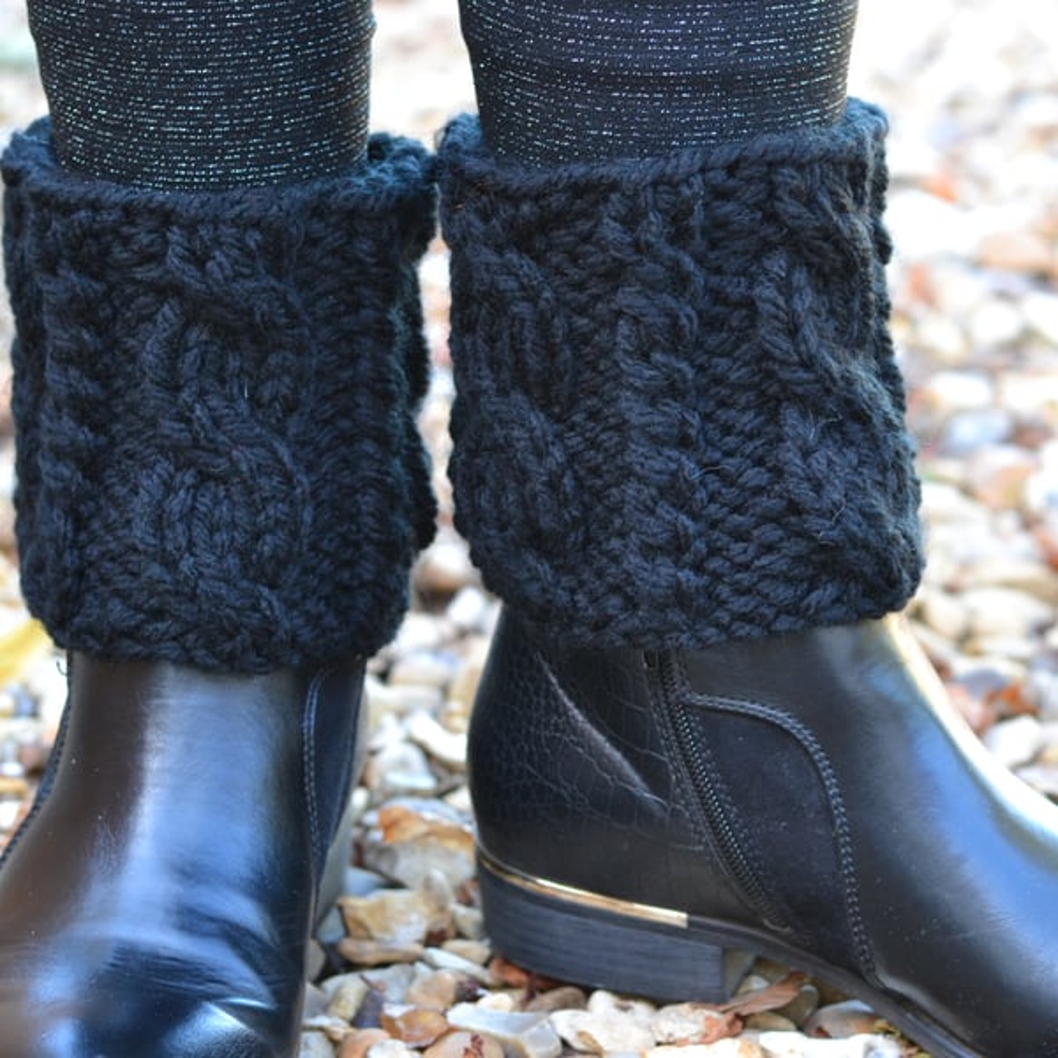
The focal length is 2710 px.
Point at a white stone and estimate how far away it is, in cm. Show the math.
Position in the image: (602, 1030)
Edges: (552, 1023), (655, 1041)
Size in pixels = sqrt((655 - 552)**2 + (1041 - 1023)**2) = 105 px
True size ~ 2.8 cm
Distance = focal length * true size / size in pixels = 2710 * 2.8 / 105 = 72.3 cm
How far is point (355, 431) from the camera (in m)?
0.726
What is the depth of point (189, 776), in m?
0.707
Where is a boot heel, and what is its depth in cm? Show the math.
Position in the image: (602, 940)
Edges: (482, 901), (739, 979)
Size in pixels = sqrt((739 - 482)**2 + (979 - 901)**2) = 269 px
True size ~ 7.4 cm
Distance = focal length * true size / size in pixels = 2710 * 7.4 / 269 = 74.6 cm
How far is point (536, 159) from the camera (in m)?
0.691
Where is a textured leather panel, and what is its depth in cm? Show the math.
Position in the image: (588, 776)
Edges: (492, 649), (732, 917)
Size in pixels = sqrt((732 - 492)**2 + (917 - 649)**2) = 360 px
True size ~ 9.8 cm
Distance = focal length * true size / size in pixels = 2710 * 9.8 / 360 = 73.8 cm
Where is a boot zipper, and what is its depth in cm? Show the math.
Position in the image: (711, 789)
Edges: (651, 651), (771, 926)
Size in pixels = sqrt((771 - 651)**2 + (926 - 651)**2) = 300 px
True size ~ 7.9 cm
Distance = focal length * true size / size in pixels = 2710 * 7.9 / 300 = 71.4 cm
